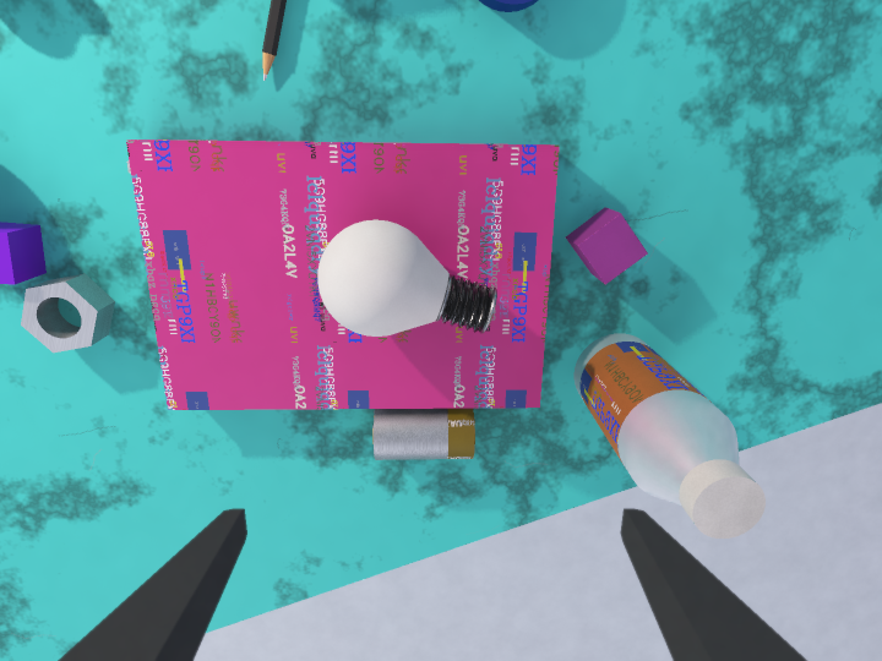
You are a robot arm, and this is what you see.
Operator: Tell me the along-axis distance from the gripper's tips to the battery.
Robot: 8.5 inches.
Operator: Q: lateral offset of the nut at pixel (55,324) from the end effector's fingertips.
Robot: Left: 8.7 inches.
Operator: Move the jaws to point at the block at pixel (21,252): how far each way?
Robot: Left: 8.8 inches; up: 0.4 inches.
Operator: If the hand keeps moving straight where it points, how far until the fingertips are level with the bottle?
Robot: 5.5 inches.
